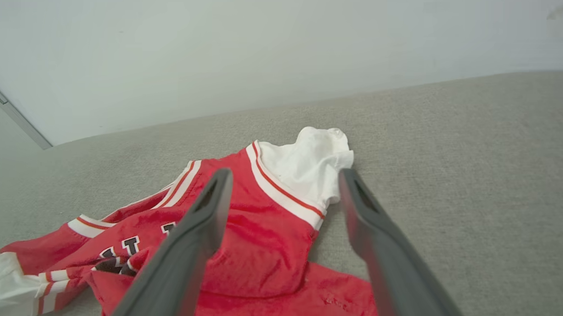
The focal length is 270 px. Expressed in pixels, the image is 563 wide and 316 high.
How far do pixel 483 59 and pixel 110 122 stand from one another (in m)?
0.954

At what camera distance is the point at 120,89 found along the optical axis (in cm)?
70.8

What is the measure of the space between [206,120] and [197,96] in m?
0.230

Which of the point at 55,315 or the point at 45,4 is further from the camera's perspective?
the point at 45,4

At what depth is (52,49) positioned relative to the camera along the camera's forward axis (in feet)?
2.188

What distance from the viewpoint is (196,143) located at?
411mm

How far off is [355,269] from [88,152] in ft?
1.751

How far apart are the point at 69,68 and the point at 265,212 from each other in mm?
768

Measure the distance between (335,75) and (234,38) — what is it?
230mm

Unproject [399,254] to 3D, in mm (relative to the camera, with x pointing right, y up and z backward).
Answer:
(31, -26, -70)

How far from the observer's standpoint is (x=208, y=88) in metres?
0.658

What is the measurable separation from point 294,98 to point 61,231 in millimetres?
495

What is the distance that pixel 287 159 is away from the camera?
11.27 inches

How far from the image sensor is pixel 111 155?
46.0 centimetres

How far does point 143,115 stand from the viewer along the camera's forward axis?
0.750m

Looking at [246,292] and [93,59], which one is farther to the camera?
[93,59]

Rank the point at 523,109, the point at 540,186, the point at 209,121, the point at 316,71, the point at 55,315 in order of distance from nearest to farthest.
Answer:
the point at 540,186 < the point at 55,315 < the point at 523,109 < the point at 209,121 < the point at 316,71

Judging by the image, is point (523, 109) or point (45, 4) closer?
point (523, 109)

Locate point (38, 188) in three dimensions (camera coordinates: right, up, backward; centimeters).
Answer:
(-41.4, -5.1, -44.0)

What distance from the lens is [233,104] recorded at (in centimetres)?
67.2

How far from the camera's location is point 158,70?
65.3 centimetres

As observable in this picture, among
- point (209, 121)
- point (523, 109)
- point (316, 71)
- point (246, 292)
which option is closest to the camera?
point (246, 292)

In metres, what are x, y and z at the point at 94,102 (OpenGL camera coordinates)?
(-0.536, 0.159, -0.754)
